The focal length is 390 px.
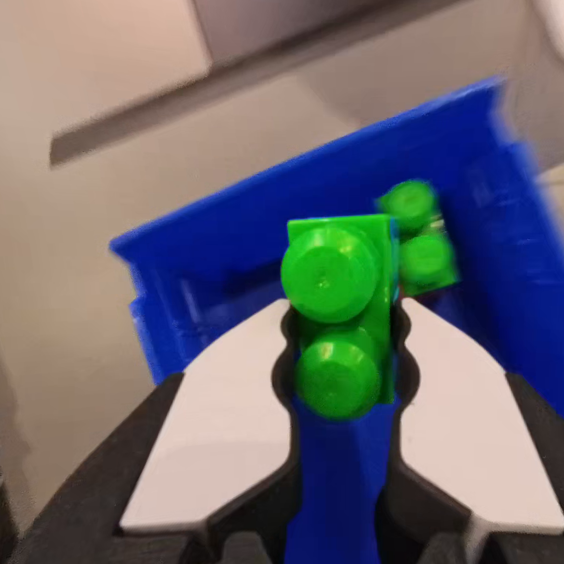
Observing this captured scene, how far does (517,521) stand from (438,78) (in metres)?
0.318

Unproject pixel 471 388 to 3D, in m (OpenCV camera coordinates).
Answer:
(0.043, 0.024, 0.079)

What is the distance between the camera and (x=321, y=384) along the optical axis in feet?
0.360

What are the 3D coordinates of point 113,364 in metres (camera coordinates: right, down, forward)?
(-0.130, 0.069, 0.332)

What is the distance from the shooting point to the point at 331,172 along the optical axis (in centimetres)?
21.8

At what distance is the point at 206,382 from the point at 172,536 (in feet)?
0.119

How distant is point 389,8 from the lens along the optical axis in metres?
0.312

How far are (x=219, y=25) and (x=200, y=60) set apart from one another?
31 mm

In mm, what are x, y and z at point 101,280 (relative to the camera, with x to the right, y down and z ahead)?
(-139, 3, 344)

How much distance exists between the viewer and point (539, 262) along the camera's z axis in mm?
183

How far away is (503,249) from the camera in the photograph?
0.216 m

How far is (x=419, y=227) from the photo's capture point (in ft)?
0.720

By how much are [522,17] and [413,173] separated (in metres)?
0.163

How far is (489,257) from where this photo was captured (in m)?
0.235

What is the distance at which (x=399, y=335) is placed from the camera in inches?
4.55

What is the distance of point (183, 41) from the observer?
0.353m
